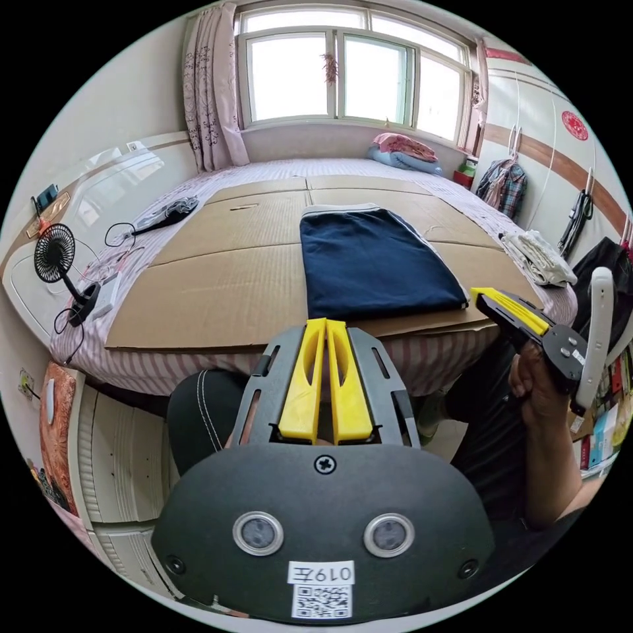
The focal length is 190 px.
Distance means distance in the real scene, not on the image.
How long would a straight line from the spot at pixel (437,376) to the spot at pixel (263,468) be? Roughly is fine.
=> Around 48 centimeters.
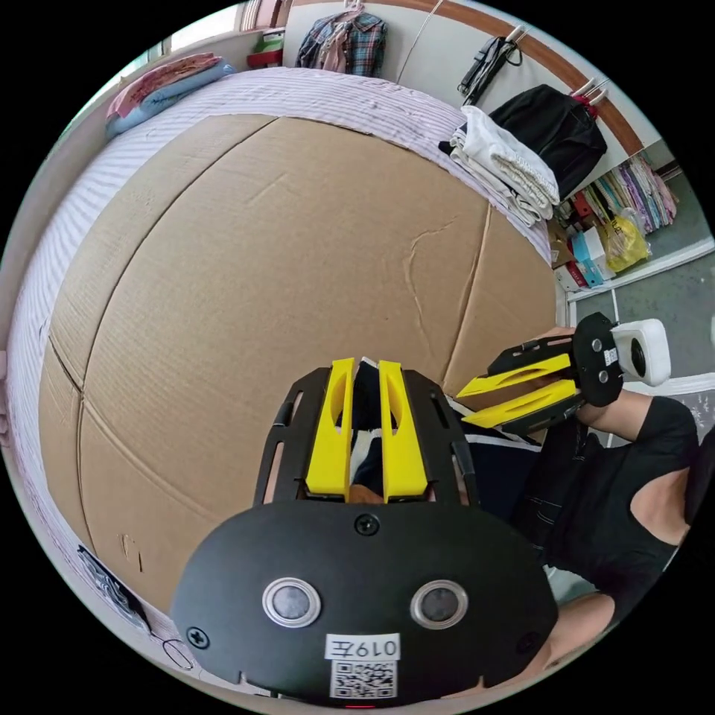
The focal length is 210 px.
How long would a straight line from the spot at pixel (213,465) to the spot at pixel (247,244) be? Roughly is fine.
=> Around 29 centimeters.
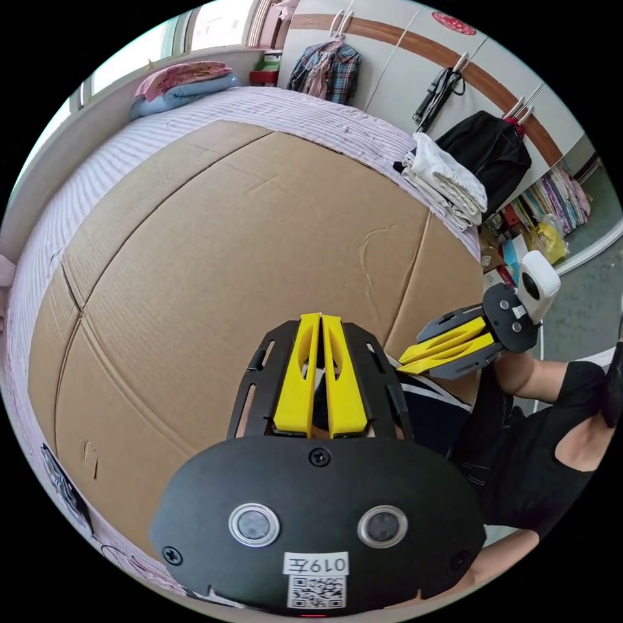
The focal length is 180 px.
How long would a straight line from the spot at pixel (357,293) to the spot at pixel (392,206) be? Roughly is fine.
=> Around 28 centimeters.
